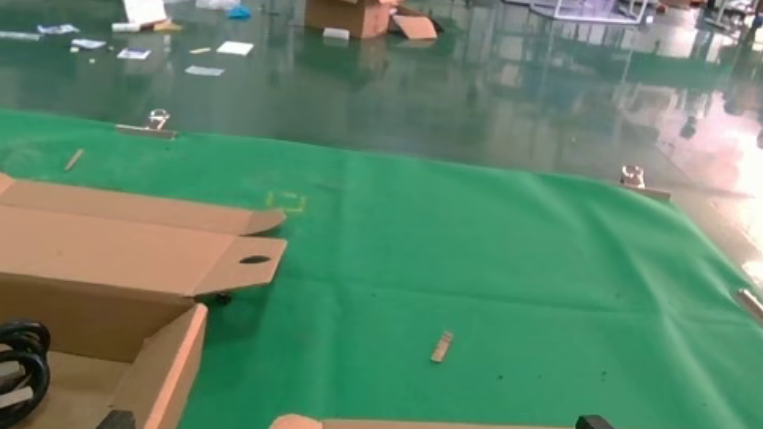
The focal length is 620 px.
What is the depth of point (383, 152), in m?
2.70
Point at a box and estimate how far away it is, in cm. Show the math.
Position in the image: (352, 3)
Opposite edges: (306, 0), (392, 10)
Size in the image = √((392 − 306)² + (10 − 0)²) = 87 px
Actual size ≈ 59.5 cm
Distance = focal length × actual size ÷ size in the image = 620 × 59.5 ÷ 87 = 424.0 cm
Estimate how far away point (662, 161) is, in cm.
289.1
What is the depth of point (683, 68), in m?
4.24
